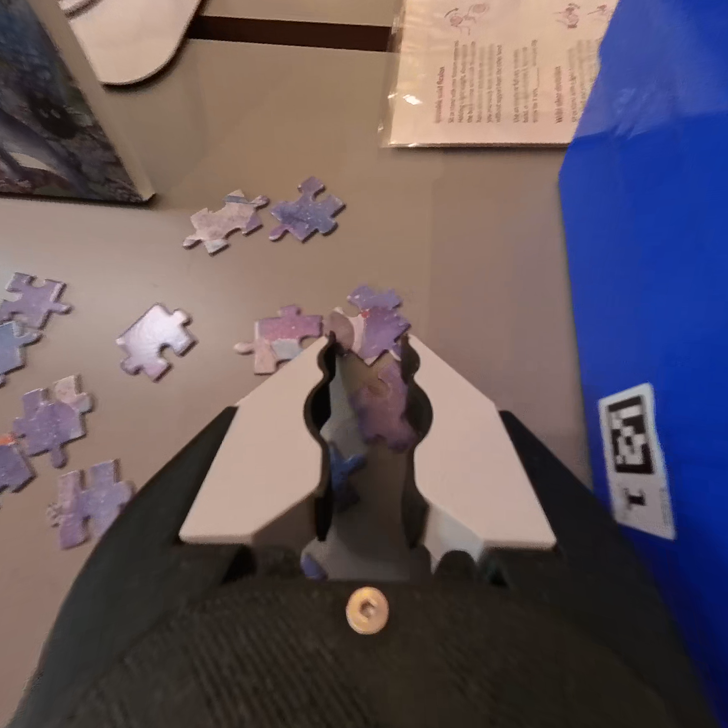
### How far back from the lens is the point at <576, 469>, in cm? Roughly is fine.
13 cm

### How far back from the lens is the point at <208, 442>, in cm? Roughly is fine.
8 cm

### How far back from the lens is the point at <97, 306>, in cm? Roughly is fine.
18 cm

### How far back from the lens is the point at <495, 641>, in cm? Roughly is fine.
5 cm

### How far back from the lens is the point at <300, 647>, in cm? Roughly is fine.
5 cm

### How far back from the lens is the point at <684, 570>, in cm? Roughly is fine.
8 cm

